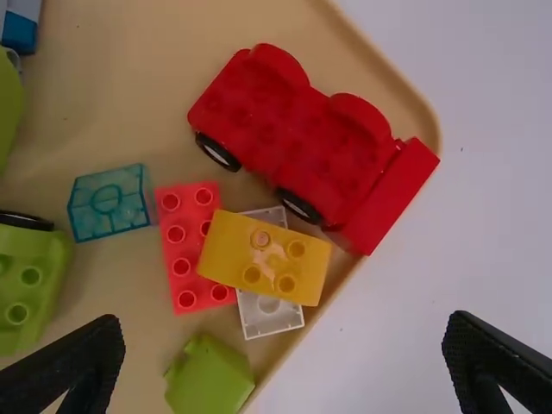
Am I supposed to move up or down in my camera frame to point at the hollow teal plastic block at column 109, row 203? up
